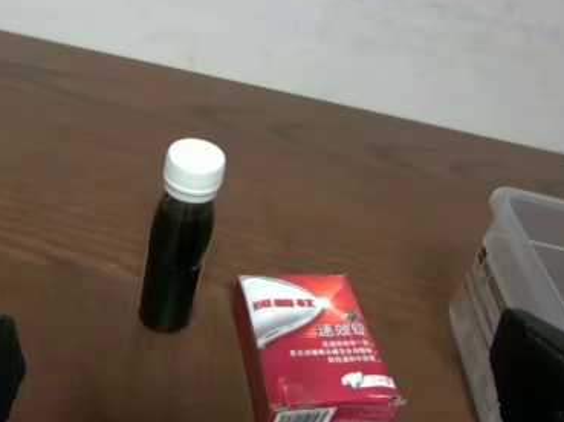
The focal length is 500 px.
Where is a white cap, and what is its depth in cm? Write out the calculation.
Pixel: (196, 158)
Edge pixels: (188, 200), (200, 139)
Span in pixels = sqrt((200 - 188)^2 + (200 - 139)^2) = 62 px
True span: about 3.1 cm
Depth = focal length * true span / span in pixels = 500 * 3.1 / 62 = 25.0 cm
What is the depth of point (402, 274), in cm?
38.3
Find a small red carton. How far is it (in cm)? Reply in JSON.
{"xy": [321, 384], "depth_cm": 24.4}
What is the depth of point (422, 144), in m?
0.57
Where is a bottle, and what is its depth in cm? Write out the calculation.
Pixel: (182, 230)
Edge pixels: (152, 230), (208, 241)
Span in pixels = sqrt((208 - 152)^2 + (241 - 230)^2) = 57 px
True span: about 2.9 cm
Depth = focal length * true span / span in pixels = 500 * 2.9 / 57 = 25.4 cm
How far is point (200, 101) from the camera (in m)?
0.54
